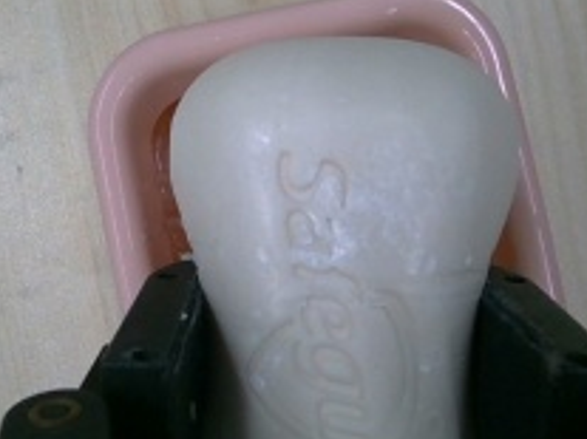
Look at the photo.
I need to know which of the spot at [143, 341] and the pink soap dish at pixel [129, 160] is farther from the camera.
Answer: The pink soap dish at pixel [129, 160].
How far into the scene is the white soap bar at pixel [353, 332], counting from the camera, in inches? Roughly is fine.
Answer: ~3 inches.
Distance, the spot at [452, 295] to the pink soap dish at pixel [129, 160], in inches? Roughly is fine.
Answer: ~3 inches.
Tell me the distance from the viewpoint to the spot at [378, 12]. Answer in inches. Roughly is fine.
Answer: ~5 inches.
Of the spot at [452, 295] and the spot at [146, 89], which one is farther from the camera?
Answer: The spot at [146, 89].
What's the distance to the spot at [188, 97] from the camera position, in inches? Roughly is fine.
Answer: ~3 inches.
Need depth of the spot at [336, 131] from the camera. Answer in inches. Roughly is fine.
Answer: ~3 inches.
